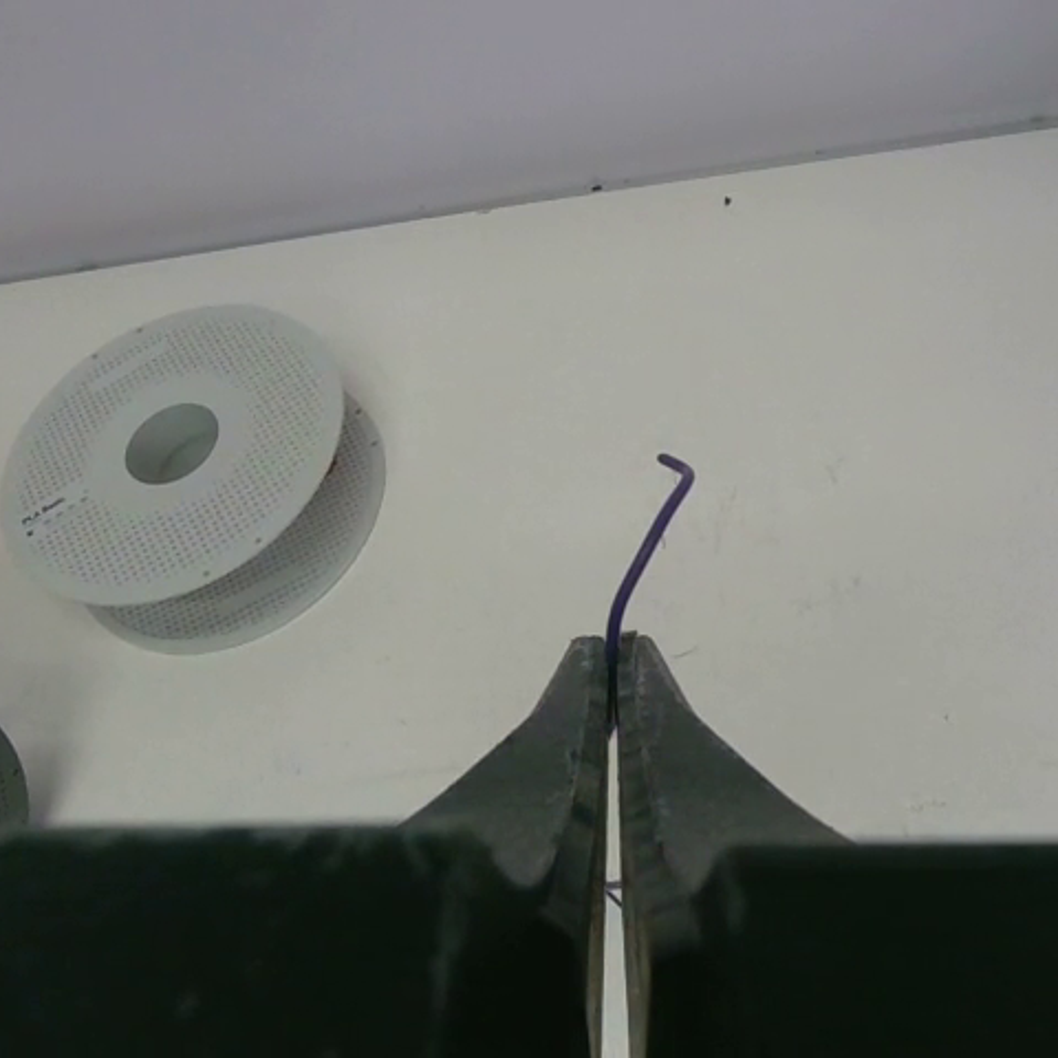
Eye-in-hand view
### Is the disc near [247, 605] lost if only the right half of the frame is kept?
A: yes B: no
A

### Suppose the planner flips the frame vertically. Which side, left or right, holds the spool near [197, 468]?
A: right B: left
B

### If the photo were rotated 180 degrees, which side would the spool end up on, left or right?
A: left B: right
B

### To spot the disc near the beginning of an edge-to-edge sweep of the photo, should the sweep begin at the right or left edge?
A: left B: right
A

